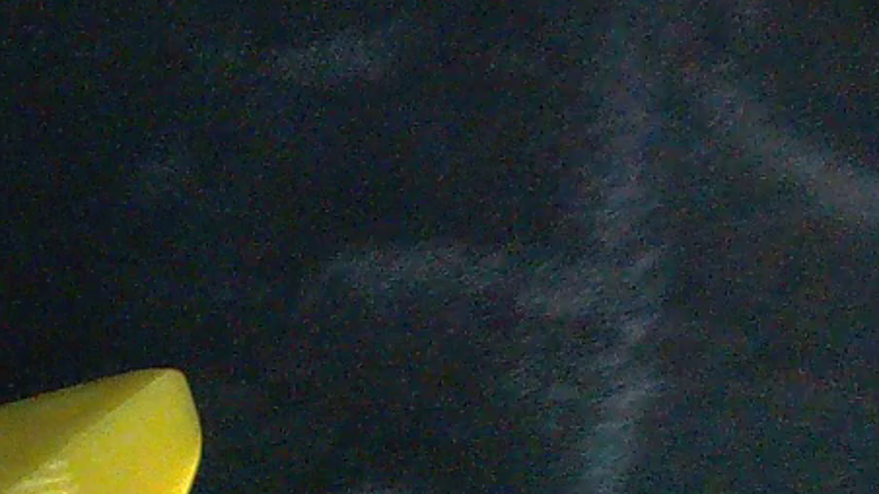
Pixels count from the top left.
- How much should the hand move in the plane at right angles to the fingers to point right at the black fabric at 422,63?
A. left: 20 mm, up: 29 mm
B. right: 20 mm, up: 29 mm
C. right: 20 mm, down: 29 mm
D. left: 20 mm, down: 29 mm
- A.
